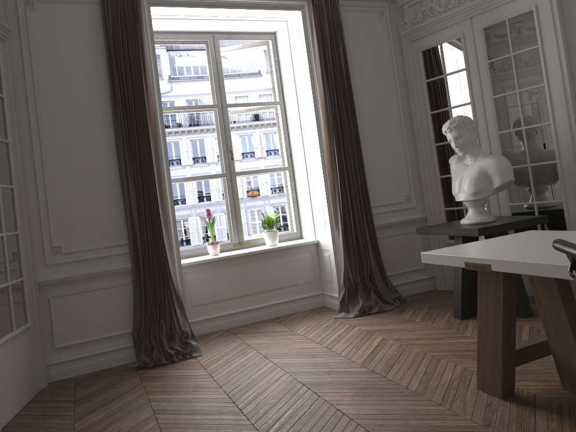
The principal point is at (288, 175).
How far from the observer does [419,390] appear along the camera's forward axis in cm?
280

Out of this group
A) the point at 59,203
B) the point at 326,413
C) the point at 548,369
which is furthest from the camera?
the point at 59,203

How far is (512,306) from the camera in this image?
251 centimetres

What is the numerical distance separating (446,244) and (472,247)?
7.66 ft

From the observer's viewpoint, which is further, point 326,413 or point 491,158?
point 491,158

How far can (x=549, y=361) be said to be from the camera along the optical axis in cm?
296

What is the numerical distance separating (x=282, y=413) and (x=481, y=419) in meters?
1.03

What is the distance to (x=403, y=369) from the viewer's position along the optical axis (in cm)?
313

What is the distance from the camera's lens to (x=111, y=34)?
4152 mm

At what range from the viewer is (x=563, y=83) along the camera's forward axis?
13.5ft

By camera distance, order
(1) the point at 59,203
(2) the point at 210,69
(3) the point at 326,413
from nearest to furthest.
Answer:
1. (3) the point at 326,413
2. (1) the point at 59,203
3. (2) the point at 210,69

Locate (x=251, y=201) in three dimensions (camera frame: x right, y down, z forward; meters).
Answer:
(-0.61, 0.43, 8.25)

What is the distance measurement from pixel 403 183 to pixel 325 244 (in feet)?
3.51

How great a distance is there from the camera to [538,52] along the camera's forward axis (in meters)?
4.26

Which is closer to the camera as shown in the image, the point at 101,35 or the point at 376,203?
the point at 101,35

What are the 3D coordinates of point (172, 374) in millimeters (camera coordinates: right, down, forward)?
(-837, 1449, 3616)

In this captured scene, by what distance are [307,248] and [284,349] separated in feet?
4.74

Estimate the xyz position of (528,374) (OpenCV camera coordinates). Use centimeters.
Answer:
(136, 113, 281)

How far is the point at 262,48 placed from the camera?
8.48 meters

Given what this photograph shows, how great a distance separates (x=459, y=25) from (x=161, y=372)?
4.06m

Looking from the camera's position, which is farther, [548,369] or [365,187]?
[365,187]

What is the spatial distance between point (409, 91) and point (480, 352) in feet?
10.6

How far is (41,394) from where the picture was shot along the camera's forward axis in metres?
3.57
